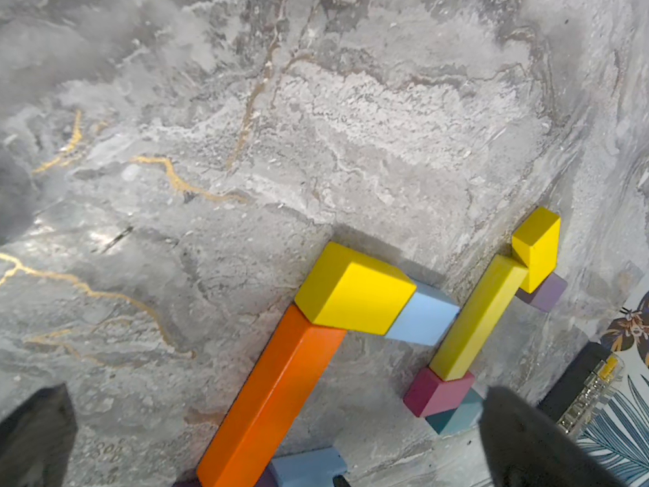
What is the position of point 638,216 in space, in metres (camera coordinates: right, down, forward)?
(0.334, -0.032, 0.509)

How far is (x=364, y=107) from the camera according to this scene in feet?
0.524

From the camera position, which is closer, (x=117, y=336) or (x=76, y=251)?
(x=76, y=251)

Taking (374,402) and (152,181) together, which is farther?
(374,402)

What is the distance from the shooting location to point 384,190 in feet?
0.639

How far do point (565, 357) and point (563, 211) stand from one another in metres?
0.338

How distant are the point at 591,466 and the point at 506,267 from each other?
241 millimetres

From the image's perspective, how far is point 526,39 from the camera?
0.204 m

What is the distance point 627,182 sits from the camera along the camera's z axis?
0.421m

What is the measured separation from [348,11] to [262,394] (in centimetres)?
14.9

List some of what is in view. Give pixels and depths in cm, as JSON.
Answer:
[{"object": "long yellow block", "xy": [477, 320], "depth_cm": 31.5}, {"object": "magenta block", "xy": [438, 392], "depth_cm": 33.0}]

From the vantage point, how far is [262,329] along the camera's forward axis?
191 mm

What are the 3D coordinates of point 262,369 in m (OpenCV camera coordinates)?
(-0.029, 0.050, 0.198)

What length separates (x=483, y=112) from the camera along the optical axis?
21.4 centimetres

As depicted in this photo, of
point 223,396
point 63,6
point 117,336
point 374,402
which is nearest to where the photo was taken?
point 63,6

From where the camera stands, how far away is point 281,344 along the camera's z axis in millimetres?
194

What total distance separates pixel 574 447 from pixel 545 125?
8.67 inches

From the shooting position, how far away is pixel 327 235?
185mm
